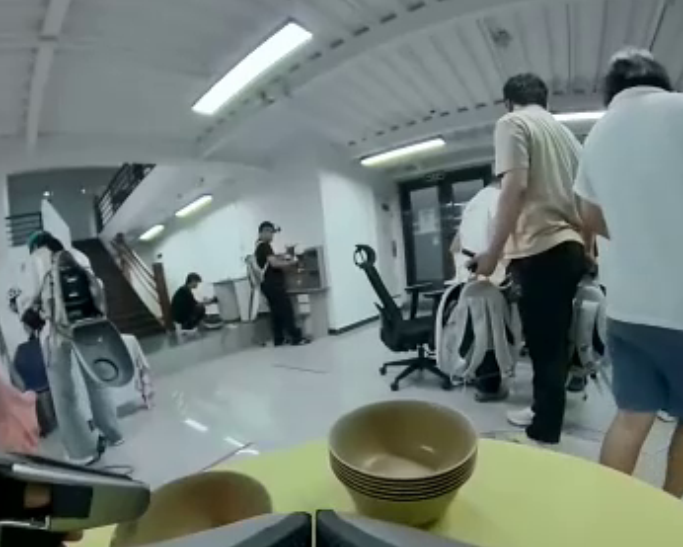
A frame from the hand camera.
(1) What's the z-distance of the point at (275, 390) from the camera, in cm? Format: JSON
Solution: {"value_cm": 249.3}
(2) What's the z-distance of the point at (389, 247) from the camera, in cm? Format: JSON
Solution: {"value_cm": 591.1}
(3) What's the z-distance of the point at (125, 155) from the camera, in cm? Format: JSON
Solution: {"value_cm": 318.7}
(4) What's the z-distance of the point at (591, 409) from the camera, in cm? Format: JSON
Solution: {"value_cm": 157.5}
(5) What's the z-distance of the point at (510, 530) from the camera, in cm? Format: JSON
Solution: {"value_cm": 18.0}
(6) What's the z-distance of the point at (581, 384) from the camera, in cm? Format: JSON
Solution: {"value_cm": 182.4}
